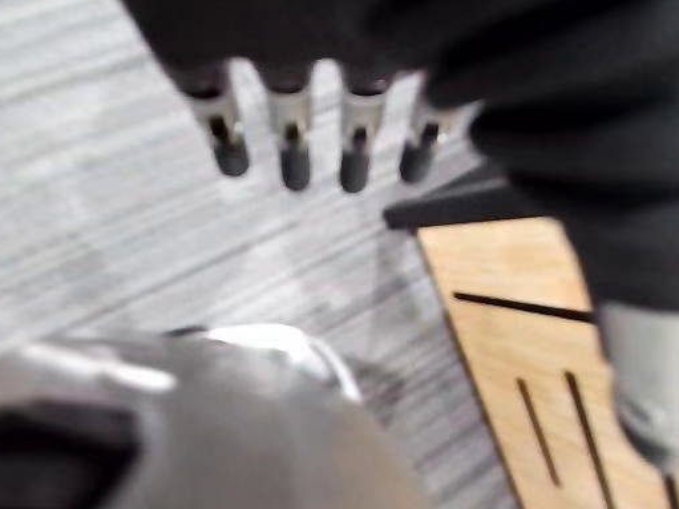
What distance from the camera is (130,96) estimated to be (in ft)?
2.065

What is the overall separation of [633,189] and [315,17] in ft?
0.186

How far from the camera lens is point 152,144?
2.081 ft

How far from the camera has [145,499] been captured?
12.4 cm

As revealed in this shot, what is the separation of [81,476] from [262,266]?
21.43 inches

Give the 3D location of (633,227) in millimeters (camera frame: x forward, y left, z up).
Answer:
(67, -48, 4)

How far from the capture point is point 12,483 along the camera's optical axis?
5.19 inches

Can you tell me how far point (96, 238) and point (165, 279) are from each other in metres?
0.116

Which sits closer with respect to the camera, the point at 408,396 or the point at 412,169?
the point at 412,169

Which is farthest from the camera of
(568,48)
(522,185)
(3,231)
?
(3,231)

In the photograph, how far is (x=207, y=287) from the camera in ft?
2.123

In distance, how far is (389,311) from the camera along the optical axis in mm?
749

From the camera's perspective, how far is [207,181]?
0.655 m

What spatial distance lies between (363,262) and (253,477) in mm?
606

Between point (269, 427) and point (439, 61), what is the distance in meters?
0.148

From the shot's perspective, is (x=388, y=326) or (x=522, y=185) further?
(x=388, y=326)

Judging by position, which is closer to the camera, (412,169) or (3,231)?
(412,169)

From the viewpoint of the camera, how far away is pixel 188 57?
84 millimetres

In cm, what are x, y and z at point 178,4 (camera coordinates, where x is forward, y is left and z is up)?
(7.1, 2.8, 4.3)

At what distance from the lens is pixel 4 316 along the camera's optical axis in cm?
57.0

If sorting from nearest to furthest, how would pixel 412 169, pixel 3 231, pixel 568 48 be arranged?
1. pixel 568 48
2. pixel 412 169
3. pixel 3 231

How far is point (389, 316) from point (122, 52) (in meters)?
0.614

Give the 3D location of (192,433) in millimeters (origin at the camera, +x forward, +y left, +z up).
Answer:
(151, 57, -70)
